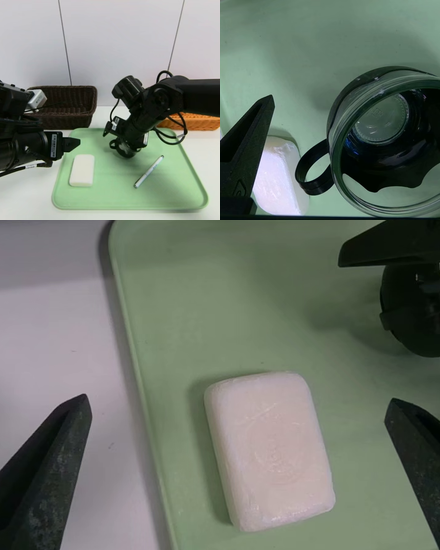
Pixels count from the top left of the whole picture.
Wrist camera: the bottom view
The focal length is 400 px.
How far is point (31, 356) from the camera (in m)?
0.236
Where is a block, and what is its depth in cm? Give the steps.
Position in the image: (271, 449)
Edges: (252, 374), (287, 523)
Apparent span = sqrt((287 - 252)^2 + (523 - 374)^2) = 153 px
True span: about 8.5 cm
Depth = focal length * true span / apparent span = 400 * 8.5 / 153 = 22.2 cm
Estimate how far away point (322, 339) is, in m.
0.271
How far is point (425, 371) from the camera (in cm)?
28.1
